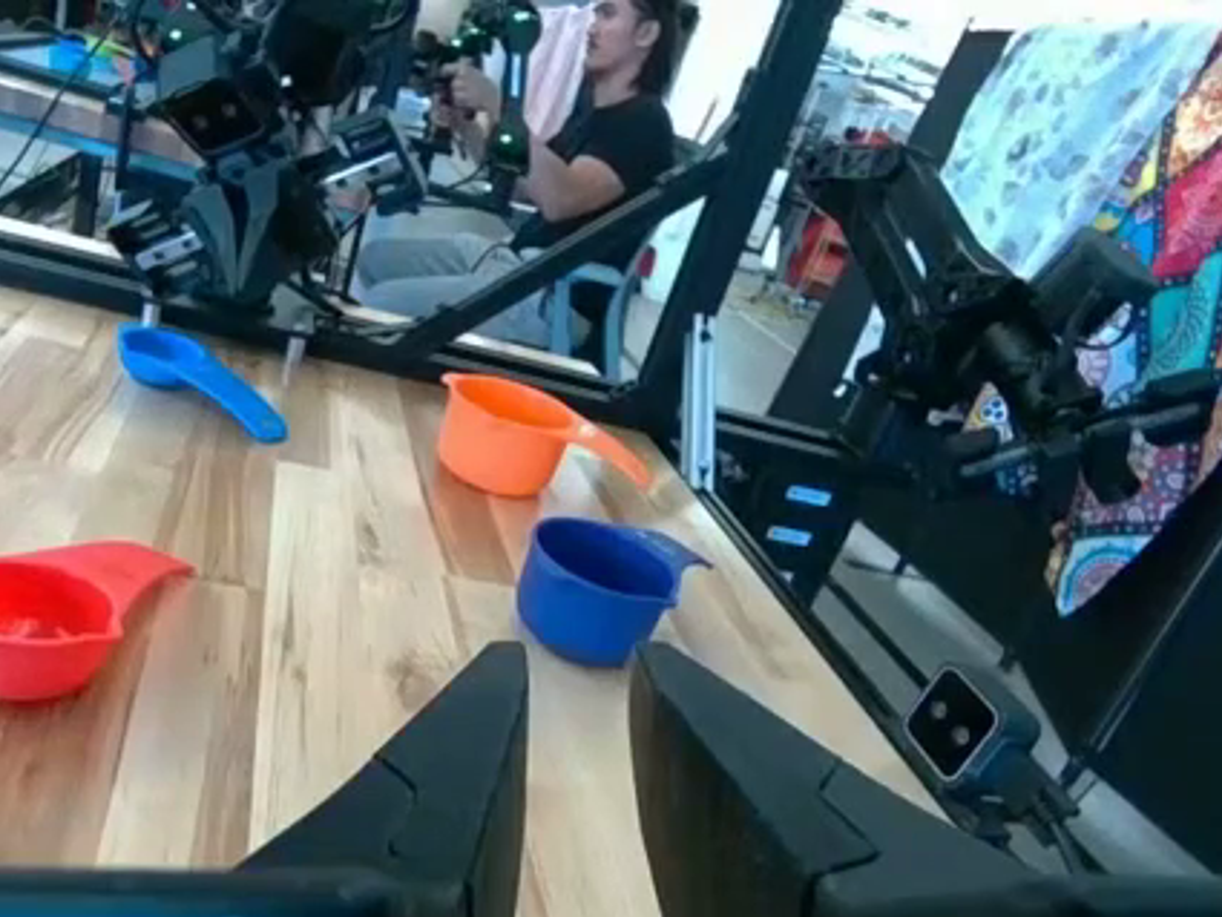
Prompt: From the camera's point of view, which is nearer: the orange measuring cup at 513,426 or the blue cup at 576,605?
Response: The blue cup

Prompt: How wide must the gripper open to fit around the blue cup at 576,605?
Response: Approx. 6.8cm

